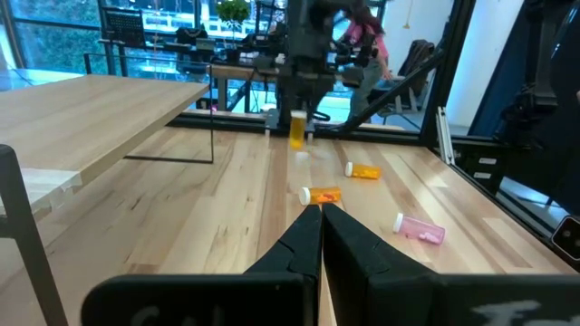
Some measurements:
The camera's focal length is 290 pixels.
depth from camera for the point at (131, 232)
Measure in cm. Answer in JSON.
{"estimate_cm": 36.3}
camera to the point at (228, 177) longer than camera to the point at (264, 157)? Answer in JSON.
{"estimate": false}
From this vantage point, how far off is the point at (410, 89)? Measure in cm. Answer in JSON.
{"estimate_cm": 71.3}
